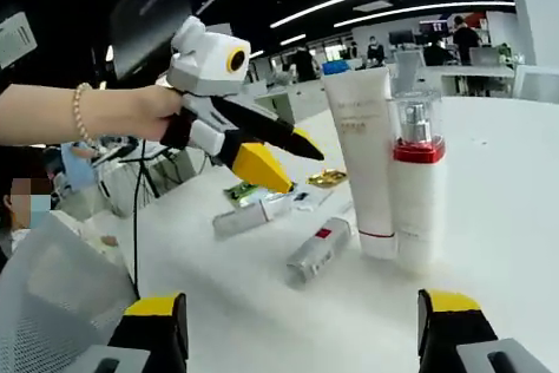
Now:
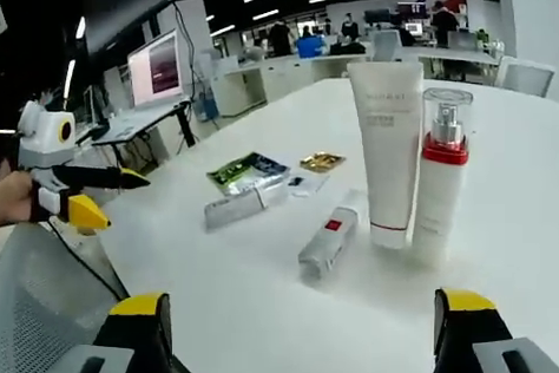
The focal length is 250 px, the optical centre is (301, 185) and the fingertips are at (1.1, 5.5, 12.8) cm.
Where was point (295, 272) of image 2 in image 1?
[286, 277]
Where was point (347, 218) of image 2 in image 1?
[337, 227]
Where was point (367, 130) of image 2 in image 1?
[343, 138]
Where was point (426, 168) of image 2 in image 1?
[397, 169]
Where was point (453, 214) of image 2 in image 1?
[432, 217]
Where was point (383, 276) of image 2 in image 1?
[373, 284]
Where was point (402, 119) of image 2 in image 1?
[373, 124]
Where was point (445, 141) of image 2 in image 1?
[414, 140]
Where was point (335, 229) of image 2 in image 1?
[323, 237]
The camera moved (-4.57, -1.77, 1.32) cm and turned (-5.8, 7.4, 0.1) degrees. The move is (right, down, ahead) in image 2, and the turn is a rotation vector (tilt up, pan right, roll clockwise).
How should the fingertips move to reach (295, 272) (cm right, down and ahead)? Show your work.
Match in image 1: (286, 277)
Lens distortion: small
Without the rotation = (286, 277) rotated by (5.8, -7.4, -0.1) degrees = (254, 250)
Disparity in x = 254 - 295 = -41 px
Pixels from centre = 254 - 301 = -47 px
Depth = (focal length * move right - pixels from centre * move ahead) / disparity = (250 * (-4.57) - (-47) * 1.32) / (-41) = (-1142.5 - (-62.04)) / (-41) = -1080.46 / (-41) = 26.4 cm
Right of the camera ~ -0.7 cm
Down from the camera ~ 9.5 cm
From the fingertips = (right, down, depth) - fingertips = (-0.7, 9.5, 26.4) - (1.1, 5.5, 12.8) = (-1.8, 4.0, 13.6) cm
If I closed now, would that point be between the fingertips? no
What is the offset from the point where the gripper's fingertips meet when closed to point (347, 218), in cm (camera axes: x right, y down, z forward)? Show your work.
Match in image 1: (337, 227)
Lens distortion: small
Without the rotation = (337, 227) rotated by (5.8, -7.4, -0.1) degrees = (304, 201)
Disparity in x = 304 - 347 = -43 px
Pixels from centre = 304 - 301 = 3 px
Depth = (focal length * move right - pixels from centre * move ahead) / disparity = (250 * (-4.57) - 3 * 1.32) / (-43) = (-1142.5 - 3.96) / (-43) = -1146.46 / (-43) = 26.7 cm
Right of the camera = (x - centre x) * depth / focal length = (347 - 301) * 26.7 / 250 = 4.9 cm
Down from the camera = (y - centre y) * depth / focal length = (218 - 185) * 26.7 / 250 = 3.5 cm
From the fingertips = (right, down, depth) - fingertips = (4.9, 3.5, 26.7) - (1.1, 5.5, 12.8) = (3.8, -2.0, 13.9) cm
If I closed now, would that point be between the fingertips? no
